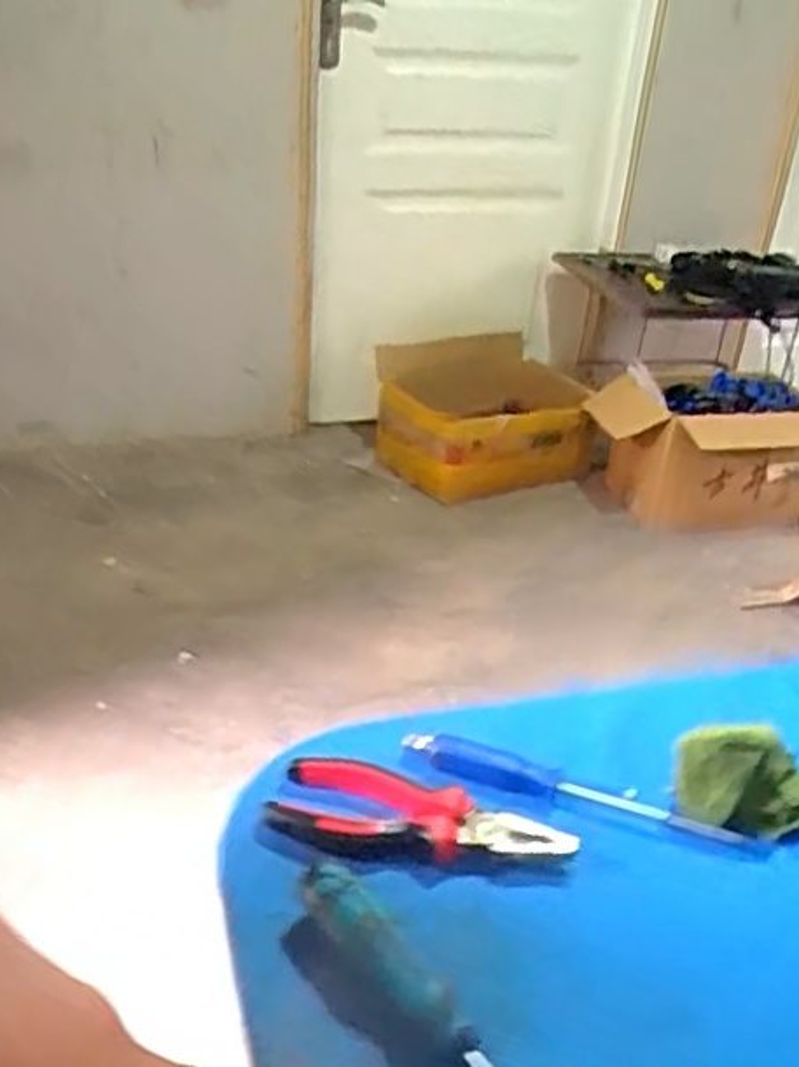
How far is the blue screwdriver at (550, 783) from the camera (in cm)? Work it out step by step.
Edges: (403, 739), (739, 845)
Physical span across the view ≈ 19.7 cm
Span in pixels = √((739 − 403)² + (845 − 739)²) = 352 px
Focal length ≈ 1000 px
Distance from the camera = focal length × physical span / span in pixels = 1000 × 19.7 / 352 = 56.0 cm
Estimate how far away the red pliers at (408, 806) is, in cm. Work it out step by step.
Edges: (264, 804), (580, 843)
Physical span across the view ≈ 17.0 cm
Span in pixels = √((580 − 264)² + (843 − 804)²) = 318 px
Distance from the camera = focal length × physical span / span in pixels = 1000 × 17.0 / 318 = 53.5 cm
